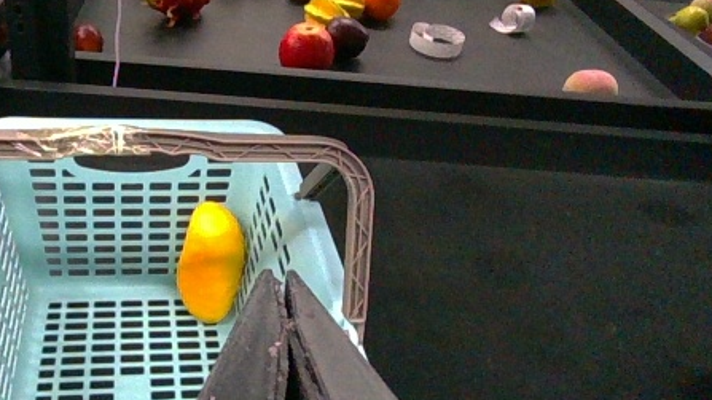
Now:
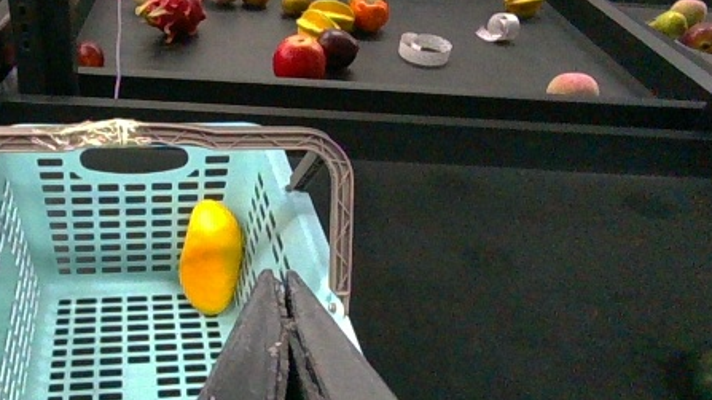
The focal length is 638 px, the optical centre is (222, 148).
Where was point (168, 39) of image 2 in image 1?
[170, 23]
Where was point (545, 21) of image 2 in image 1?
[560, 13]
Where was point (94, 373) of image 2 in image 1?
[84, 385]
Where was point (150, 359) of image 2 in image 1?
[144, 370]
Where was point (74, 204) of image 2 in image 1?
[66, 203]
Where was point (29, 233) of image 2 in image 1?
[18, 233]
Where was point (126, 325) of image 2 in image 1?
[119, 333]
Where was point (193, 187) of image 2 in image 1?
[194, 187]
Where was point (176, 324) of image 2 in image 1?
[172, 332]
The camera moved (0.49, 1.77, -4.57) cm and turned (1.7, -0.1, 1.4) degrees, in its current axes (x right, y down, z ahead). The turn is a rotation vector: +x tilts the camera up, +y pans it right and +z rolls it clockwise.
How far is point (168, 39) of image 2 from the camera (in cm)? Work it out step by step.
Match in image 1: (170, 23)
Lens distortion: small
Corrected for the turn = (170, 23) rotated by (-1.7, 0.1, -1.4) degrees = (169, 44)
Disparity in y = 44 − 39 = 5 px, too small to triangulate
Depth ≈ 135.1 cm
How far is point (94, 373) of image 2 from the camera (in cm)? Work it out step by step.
Match in image 1: (84, 385)
Lens distortion: small
Corrected for the turn = (84, 385) rotated by (-1.7, 0.1, -1.4) degrees = (90, 410)
Disparity in y = 410 − 373 = 37 px
Pixels from centre = 410 − 148 = 262 px
Depth = (focal length × move down − pixels from centre × move ahead) / disparity = (638 × 1.77 − 262 × (-4.57)) / 37 = (1129.26 − (-1197.34)) / 37 = 2326.6 / 37 = 62.9 cm
